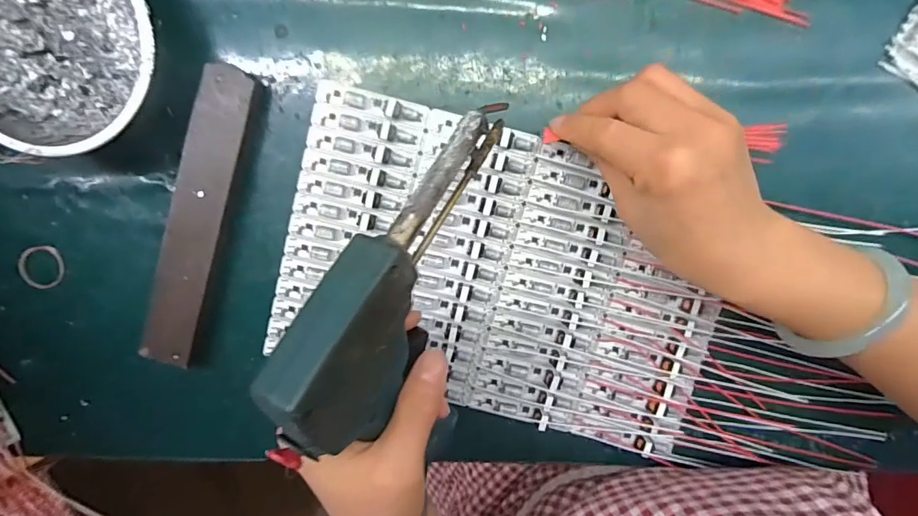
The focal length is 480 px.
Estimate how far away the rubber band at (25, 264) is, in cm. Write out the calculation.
Edges: (16, 267), (65, 267)
Physical size ≈ 3.3 cm
Size in pixels = 65 - 16 = 49 px
Depth = focal length * physical size / size in pixels = 480 * 3.3 / 49 = 32.3 cm
